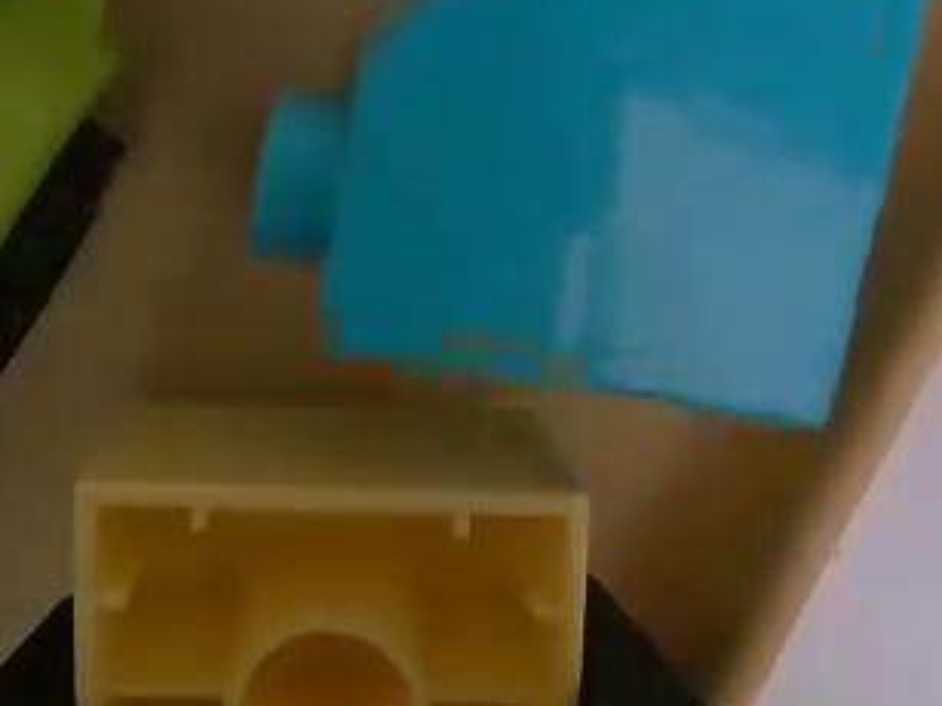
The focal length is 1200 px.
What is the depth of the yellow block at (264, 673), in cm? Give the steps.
Actual size ≈ 3.1 cm
Opposite edges: (78, 673), (578, 673)
Apparent size = 578 - 78 = 500 px
Depth = focal length × actual size / apparent size = 1200 × 3.1 / 500 = 7.4 cm
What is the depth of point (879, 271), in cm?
9.8
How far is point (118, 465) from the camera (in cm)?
7.8
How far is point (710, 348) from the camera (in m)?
0.067
